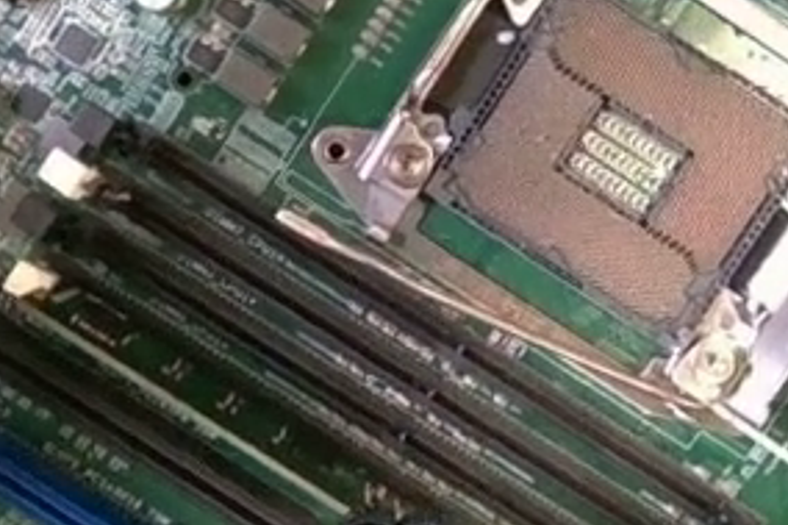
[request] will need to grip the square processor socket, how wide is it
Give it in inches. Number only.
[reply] 2.3
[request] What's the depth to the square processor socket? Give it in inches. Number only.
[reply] 8.2
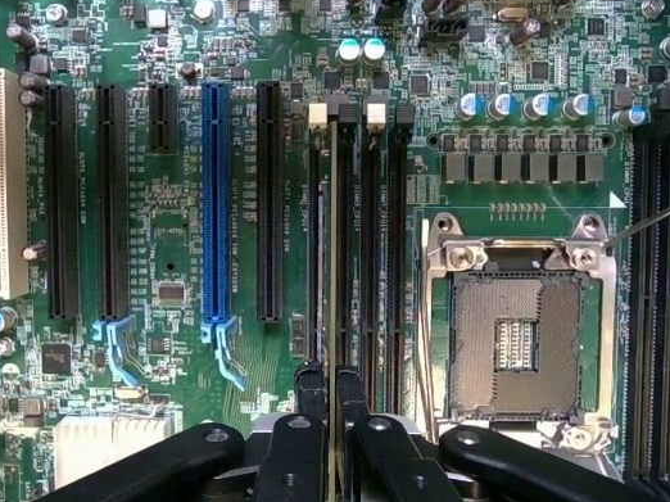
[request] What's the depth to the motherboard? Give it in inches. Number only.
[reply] 7.6
